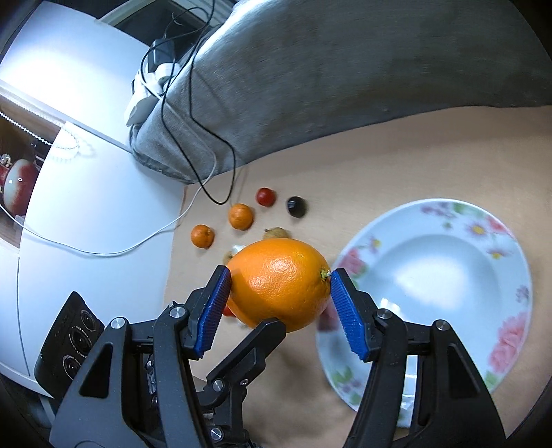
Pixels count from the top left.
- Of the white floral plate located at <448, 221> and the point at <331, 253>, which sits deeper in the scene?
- the point at <331, 253>
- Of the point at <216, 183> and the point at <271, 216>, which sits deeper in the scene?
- the point at <216, 183>
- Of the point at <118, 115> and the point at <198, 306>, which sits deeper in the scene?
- the point at <118, 115>
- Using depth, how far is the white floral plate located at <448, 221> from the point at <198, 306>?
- 0.173 meters
